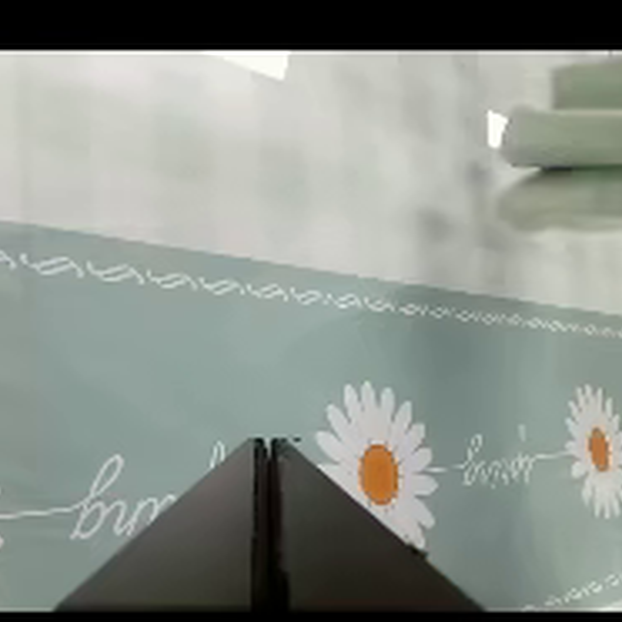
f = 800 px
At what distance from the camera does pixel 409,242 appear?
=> 59 cm
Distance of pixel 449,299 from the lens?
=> 61 cm
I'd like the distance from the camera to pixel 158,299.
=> 42 cm
